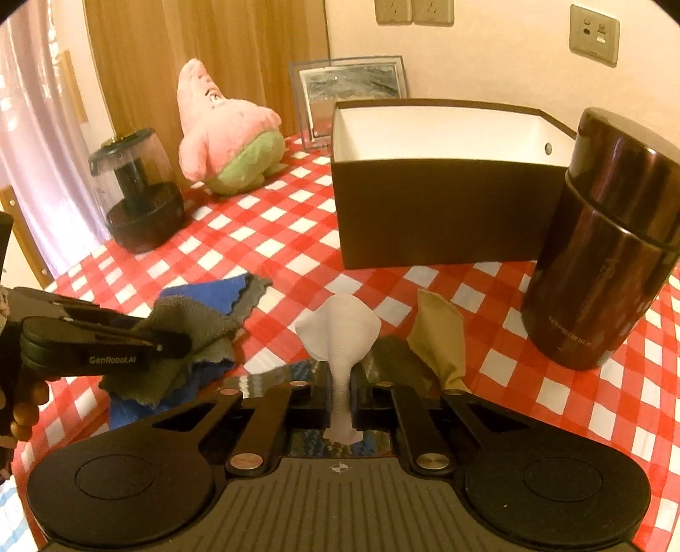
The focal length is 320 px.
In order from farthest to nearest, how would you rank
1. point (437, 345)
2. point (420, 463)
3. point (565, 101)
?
point (565, 101), point (437, 345), point (420, 463)

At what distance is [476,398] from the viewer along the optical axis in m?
0.090

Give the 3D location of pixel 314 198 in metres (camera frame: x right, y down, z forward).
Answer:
(-0.035, -0.132, 0.435)

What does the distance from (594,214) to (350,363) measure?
0.568 feet

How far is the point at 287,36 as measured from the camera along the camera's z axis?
49.2cm

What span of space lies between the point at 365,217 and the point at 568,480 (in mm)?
257

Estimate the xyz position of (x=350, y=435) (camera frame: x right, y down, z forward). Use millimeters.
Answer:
(5, 65, 135)

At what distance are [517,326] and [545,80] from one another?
0.433 m

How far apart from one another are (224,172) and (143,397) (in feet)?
1.118

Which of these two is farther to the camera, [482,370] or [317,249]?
[317,249]

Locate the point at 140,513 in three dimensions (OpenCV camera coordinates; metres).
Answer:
(-0.036, 0.040, 0.039)

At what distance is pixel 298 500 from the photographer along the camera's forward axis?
50 mm

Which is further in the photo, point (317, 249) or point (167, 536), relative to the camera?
point (317, 249)

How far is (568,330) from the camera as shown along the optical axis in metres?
0.199

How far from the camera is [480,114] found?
402mm

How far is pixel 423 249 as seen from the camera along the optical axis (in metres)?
0.303

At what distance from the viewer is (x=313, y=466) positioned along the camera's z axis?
61 mm

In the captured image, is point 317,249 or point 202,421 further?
point 317,249

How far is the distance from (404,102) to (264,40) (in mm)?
327

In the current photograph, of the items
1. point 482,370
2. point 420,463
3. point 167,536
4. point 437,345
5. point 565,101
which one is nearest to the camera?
point 167,536

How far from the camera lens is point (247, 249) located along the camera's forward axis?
368 millimetres

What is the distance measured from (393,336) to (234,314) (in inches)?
6.03

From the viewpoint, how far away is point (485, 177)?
0.240m
